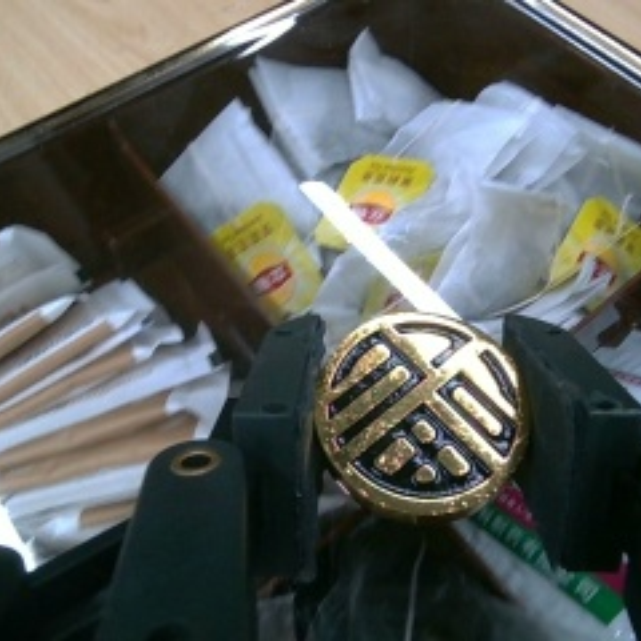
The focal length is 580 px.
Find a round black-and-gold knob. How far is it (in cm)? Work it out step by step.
Position in the image: (420, 415)
Endpoints: (407, 516), (436, 315)
Size in the image = sqrt((436 - 407)^2 + (516 - 315)^2) = 203 px
Real size ≈ 3.1 cm
Distance = focal length * real size / size in the image = 580 * 3.1 / 203 = 8.9 cm
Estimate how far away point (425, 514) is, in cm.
8.0
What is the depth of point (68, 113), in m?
0.155
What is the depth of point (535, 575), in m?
0.119
